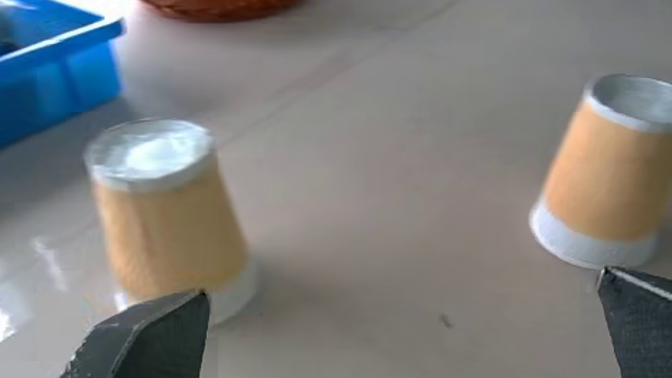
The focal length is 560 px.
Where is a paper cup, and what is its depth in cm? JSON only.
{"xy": [597, 214], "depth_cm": 28.0}
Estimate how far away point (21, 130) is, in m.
0.399
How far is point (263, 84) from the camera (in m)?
0.461
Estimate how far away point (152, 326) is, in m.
0.078
